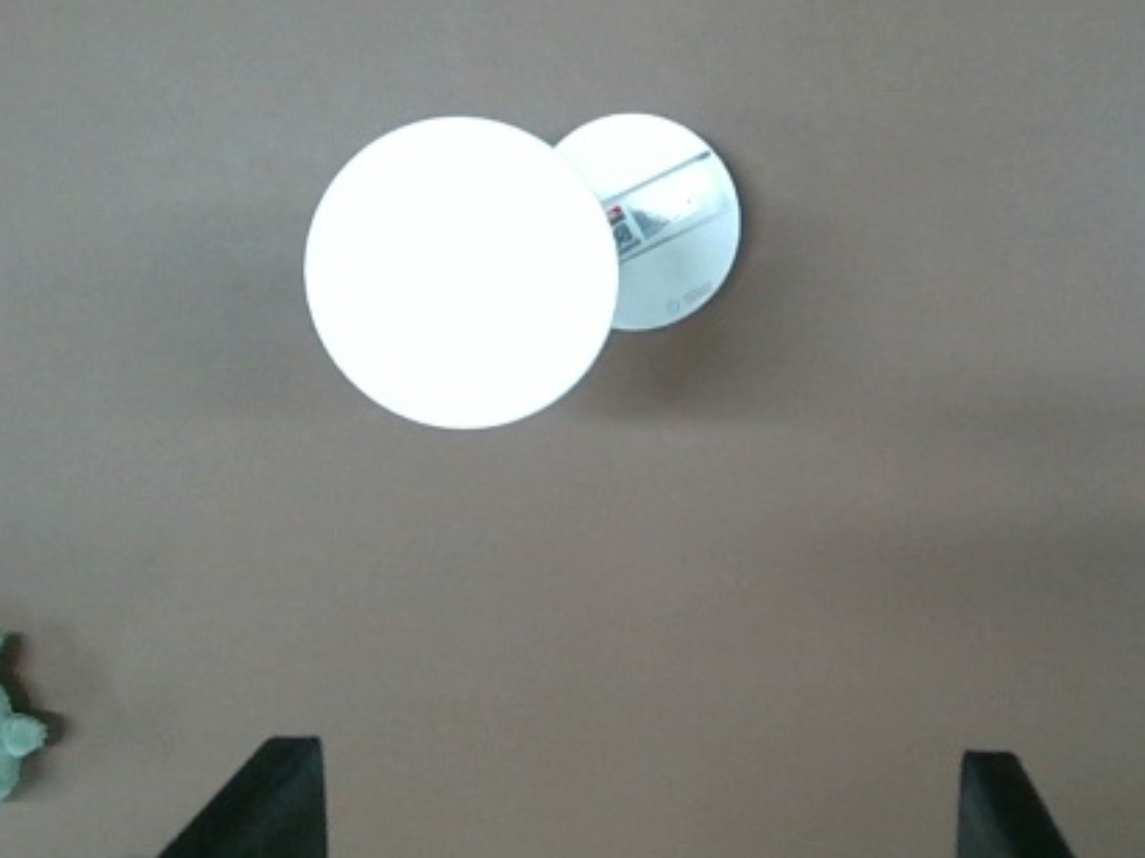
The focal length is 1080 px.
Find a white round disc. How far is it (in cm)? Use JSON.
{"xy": [463, 274], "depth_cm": 41.1}
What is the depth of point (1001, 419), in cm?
63.2
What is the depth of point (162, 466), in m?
0.652
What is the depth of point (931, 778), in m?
0.660
